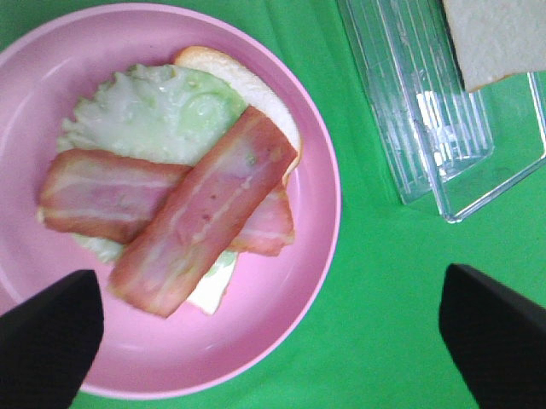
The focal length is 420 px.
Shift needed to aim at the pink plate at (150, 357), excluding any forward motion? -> left: 6.7 centimetres, down: 10.4 centimetres
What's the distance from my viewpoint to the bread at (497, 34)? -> about 31.9 centimetres
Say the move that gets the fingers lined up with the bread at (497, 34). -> right: 17.3 centimetres, up: 6.5 centimetres
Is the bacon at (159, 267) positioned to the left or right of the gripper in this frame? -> left
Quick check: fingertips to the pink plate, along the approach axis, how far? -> about 8.9 centimetres
